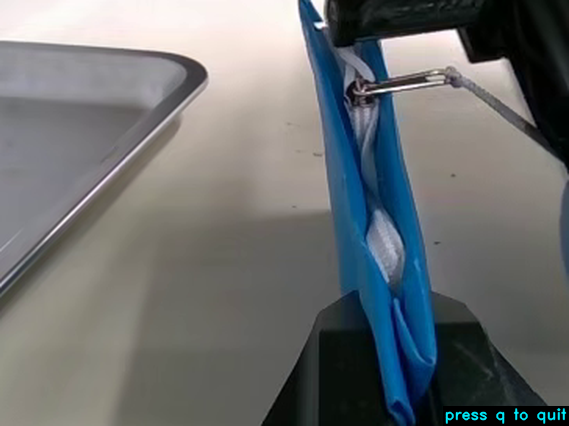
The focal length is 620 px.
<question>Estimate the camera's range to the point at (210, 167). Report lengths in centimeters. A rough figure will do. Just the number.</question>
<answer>29</answer>
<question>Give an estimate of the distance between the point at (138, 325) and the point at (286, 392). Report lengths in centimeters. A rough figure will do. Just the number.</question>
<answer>14</answer>
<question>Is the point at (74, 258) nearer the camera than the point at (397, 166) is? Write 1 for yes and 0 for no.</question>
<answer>0</answer>
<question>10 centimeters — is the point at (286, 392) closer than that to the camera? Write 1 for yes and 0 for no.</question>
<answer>1</answer>
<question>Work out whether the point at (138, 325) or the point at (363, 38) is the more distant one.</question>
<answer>point at (138, 325)</answer>
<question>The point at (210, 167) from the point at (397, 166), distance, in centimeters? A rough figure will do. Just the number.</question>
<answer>20</answer>
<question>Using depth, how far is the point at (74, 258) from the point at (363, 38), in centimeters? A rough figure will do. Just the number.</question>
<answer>15</answer>
